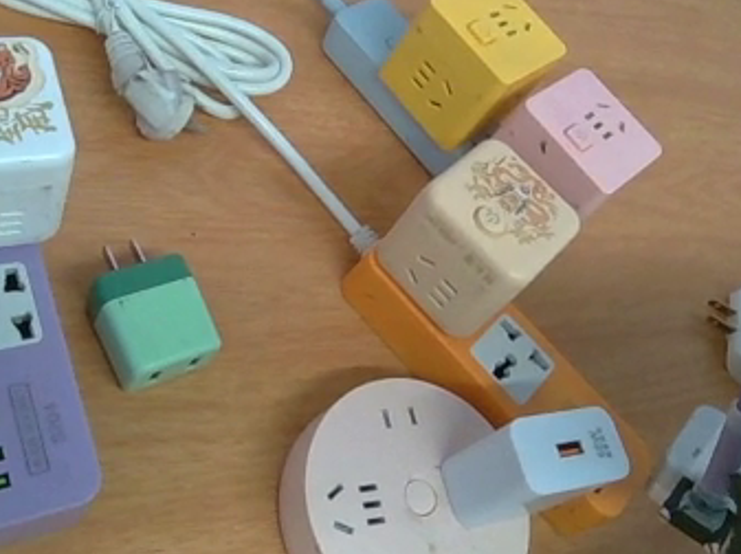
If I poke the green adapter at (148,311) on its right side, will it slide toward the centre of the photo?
no
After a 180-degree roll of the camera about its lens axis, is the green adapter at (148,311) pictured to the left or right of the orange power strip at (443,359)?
right
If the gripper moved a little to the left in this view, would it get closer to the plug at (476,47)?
no
